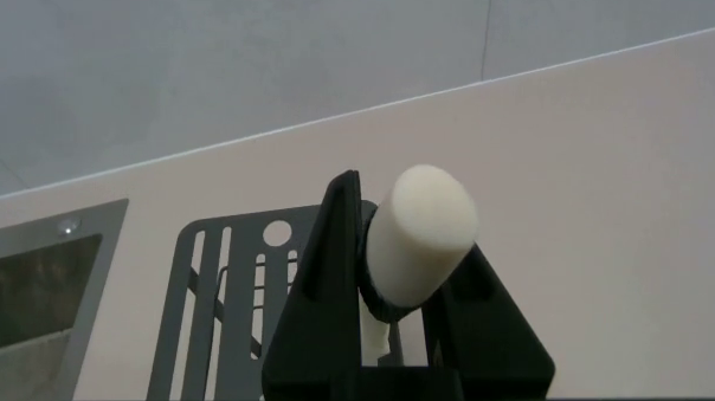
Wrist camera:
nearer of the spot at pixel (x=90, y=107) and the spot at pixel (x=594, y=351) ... The spot at pixel (x=594, y=351).
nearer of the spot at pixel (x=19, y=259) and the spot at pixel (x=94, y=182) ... The spot at pixel (x=19, y=259).
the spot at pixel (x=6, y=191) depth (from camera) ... 24.9 in.
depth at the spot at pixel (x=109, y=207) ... 23.0 in.
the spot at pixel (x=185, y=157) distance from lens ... 25.1 in.
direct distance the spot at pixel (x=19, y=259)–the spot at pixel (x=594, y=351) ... 28.6 in.
